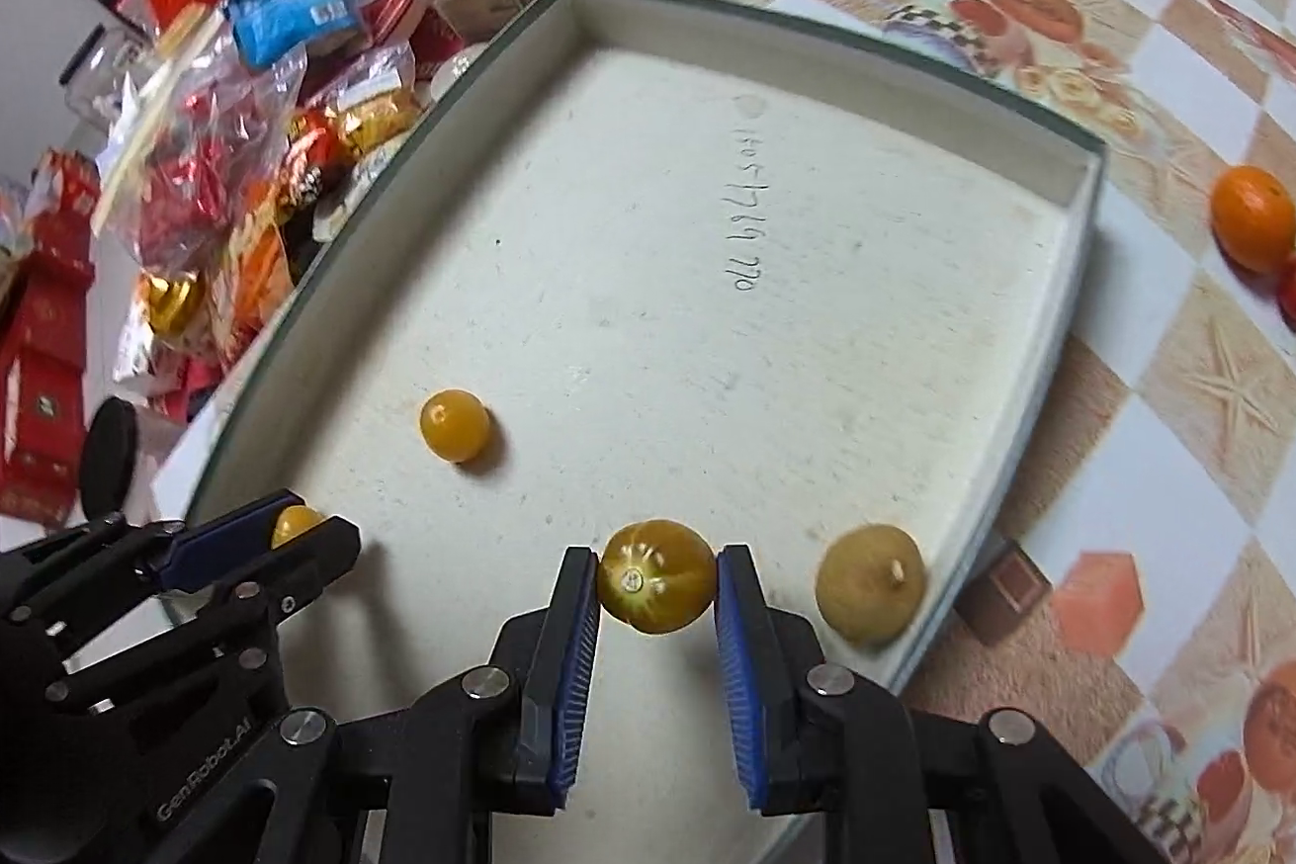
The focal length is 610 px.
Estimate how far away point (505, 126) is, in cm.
21.9
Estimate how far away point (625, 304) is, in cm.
18.3
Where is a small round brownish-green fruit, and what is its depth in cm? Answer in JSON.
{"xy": [874, 570], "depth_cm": 12.5}
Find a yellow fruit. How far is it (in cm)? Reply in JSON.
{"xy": [457, 428], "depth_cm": 17.0}
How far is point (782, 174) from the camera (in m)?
0.183
